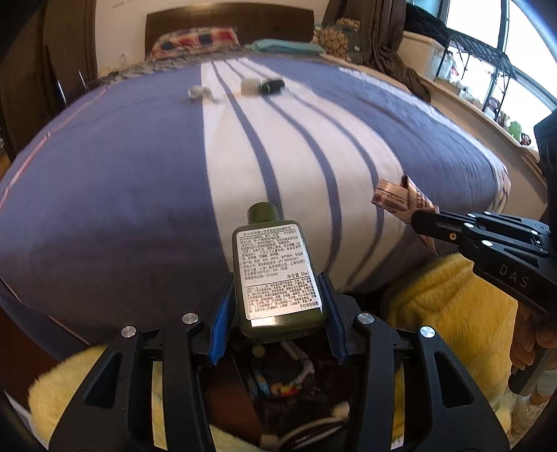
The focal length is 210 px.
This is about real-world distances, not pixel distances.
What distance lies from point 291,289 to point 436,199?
0.828 feet

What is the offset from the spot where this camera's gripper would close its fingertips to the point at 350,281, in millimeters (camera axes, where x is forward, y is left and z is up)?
(188, -113, -56)

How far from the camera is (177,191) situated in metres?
0.16

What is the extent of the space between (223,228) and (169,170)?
73 mm

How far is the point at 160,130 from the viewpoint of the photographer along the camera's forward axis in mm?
215

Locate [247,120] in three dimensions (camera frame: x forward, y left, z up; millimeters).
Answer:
(236, 39, 126)

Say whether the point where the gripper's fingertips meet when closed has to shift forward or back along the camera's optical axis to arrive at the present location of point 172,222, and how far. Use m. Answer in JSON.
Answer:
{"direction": "forward", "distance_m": 0.026}

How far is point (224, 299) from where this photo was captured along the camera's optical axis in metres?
0.09

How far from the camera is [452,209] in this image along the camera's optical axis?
0.802 feet

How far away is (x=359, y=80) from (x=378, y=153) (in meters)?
0.70

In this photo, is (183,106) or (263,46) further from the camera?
(263,46)

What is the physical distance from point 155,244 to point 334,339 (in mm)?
150

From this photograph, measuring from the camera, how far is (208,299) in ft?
0.30

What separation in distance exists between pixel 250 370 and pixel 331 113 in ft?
1.84

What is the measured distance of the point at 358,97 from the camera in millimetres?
362

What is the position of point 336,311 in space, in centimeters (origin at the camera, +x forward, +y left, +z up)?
(8.4, -2.4, -3.7)

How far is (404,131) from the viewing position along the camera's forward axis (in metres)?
0.27

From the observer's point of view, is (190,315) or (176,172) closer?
(190,315)

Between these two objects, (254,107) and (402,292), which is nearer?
(254,107)

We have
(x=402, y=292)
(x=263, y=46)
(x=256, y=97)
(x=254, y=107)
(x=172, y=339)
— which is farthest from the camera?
(x=263, y=46)

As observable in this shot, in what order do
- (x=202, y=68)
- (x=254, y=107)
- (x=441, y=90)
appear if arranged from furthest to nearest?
(x=441, y=90)
(x=202, y=68)
(x=254, y=107)

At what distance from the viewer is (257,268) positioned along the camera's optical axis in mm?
106

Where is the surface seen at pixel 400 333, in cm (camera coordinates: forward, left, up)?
(6.9, -4.9, -4.5)

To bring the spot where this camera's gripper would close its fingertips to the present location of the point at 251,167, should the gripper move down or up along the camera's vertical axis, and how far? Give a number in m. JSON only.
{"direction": "up", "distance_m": 0.083}

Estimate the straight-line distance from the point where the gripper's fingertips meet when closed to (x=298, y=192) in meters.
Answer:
0.08

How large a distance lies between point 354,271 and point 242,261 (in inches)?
8.83

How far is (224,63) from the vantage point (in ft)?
2.10
